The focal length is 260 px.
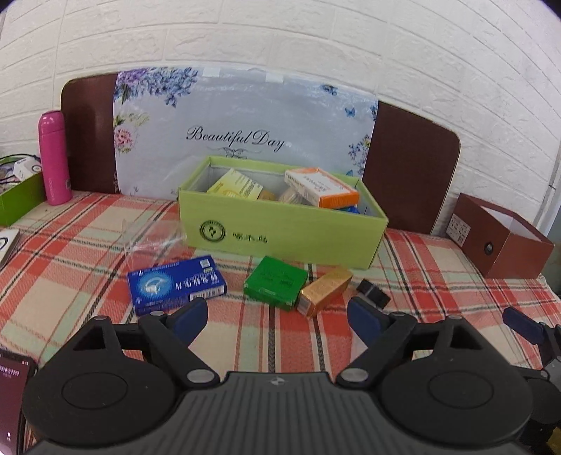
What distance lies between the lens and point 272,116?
405 mm

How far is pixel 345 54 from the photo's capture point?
0.36m

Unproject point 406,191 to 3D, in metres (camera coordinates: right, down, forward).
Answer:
(0.263, -0.093, 0.475)

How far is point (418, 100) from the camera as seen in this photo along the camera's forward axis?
1.313 feet

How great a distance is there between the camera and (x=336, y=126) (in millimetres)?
413

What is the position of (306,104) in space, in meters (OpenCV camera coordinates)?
(0.050, -0.223, 0.395)

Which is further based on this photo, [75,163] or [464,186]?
[464,186]

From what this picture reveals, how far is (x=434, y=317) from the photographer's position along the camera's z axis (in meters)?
0.30

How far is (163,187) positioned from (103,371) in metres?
0.47

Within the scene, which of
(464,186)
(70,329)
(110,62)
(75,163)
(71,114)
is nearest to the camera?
(70,329)

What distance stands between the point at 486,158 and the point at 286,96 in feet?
1.61

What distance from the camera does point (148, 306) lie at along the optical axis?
241 millimetres

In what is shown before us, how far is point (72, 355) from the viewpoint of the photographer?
5.5cm

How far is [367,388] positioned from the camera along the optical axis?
56 mm

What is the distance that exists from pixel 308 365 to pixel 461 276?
0.35 meters

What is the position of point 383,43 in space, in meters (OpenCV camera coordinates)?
(0.195, -0.352, 0.347)

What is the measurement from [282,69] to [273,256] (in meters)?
0.32

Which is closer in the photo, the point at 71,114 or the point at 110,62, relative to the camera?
the point at 110,62

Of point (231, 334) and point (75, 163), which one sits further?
point (75, 163)

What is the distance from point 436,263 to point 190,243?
421 millimetres

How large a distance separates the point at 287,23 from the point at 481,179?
0.55m

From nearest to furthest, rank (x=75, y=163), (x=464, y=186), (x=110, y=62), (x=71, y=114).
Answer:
(x=110, y=62) < (x=71, y=114) < (x=75, y=163) < (x=464, y=186)

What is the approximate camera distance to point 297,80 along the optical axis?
1.246 feet
